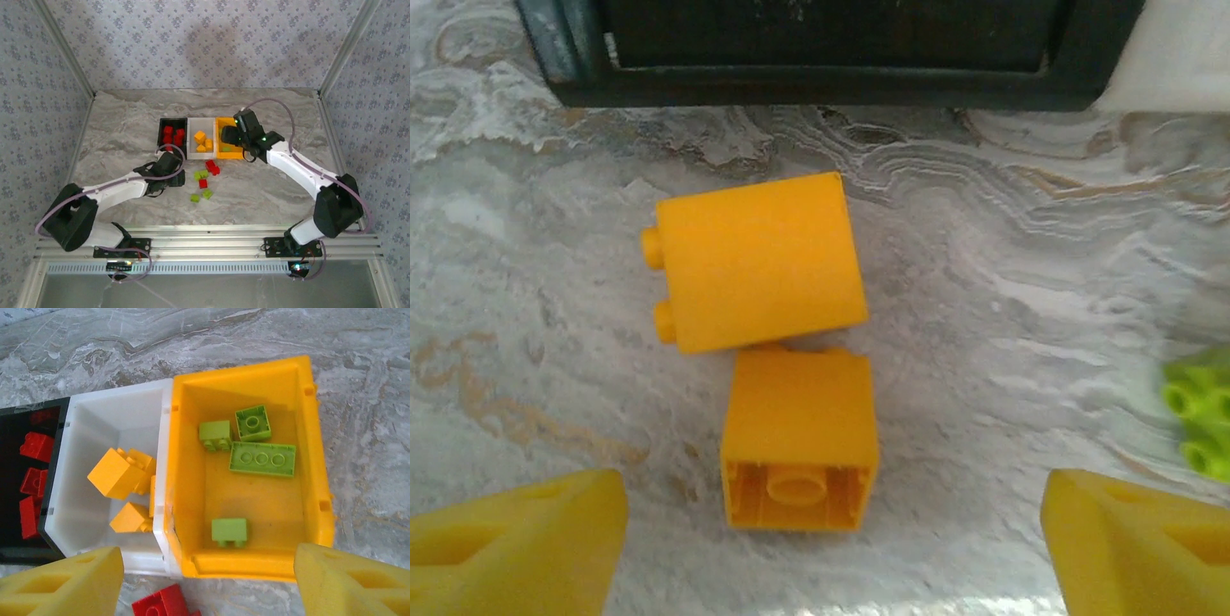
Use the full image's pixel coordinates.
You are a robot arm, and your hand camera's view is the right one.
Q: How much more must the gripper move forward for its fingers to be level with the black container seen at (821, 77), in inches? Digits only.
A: 1.9
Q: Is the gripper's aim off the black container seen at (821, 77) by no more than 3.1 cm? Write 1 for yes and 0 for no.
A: 0
